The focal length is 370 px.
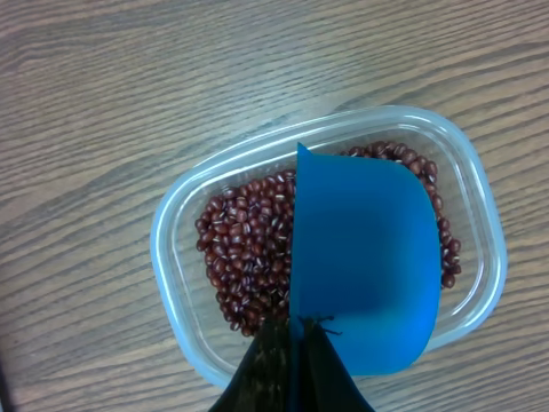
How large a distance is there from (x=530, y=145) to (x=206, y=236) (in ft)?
0.707

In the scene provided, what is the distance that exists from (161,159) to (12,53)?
0.392 ft

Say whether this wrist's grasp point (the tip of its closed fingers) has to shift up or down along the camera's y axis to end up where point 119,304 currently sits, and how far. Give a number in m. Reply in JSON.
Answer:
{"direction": "down", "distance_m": 0.031}

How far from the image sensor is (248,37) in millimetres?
242

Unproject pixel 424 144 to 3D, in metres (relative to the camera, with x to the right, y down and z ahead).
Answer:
(0.077, -0.031, 0.183)

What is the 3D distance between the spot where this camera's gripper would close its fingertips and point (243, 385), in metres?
0.035

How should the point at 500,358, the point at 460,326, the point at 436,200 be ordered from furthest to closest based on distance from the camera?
the point at 500,358
the point at 436,200
the point at 460,326

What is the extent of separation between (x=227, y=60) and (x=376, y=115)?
12.0 centimetres

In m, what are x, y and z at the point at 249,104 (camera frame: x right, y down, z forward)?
(-0.016, -0.066, 0.244)

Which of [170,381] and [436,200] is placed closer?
[436,200]

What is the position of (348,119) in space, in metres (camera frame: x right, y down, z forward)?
(0.034, -0.039, 0.166)

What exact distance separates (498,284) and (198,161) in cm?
18.6

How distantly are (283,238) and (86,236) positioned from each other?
5.45 inches

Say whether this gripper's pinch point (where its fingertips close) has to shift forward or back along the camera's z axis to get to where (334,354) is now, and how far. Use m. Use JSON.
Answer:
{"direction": "back", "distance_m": 0.023}

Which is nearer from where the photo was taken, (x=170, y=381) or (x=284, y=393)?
(x=284, y=393)

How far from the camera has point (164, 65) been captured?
0.246 m

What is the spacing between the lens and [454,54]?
0.767ft

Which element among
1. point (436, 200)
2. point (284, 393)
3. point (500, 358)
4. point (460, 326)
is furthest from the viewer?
point (500, 358)

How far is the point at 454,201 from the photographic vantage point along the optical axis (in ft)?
0.602

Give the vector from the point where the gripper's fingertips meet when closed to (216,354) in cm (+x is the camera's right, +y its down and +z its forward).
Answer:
(-3.4, 3.7, 8.6)

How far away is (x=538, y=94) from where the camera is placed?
0.758 ft

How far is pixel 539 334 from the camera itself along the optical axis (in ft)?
0.775

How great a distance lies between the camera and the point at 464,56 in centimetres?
23.3

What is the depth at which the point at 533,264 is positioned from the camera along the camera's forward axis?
23.5 cm

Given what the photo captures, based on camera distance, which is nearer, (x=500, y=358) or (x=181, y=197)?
(x=181, y=197)

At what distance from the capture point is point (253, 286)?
0.203 meters

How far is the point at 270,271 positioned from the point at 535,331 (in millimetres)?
188
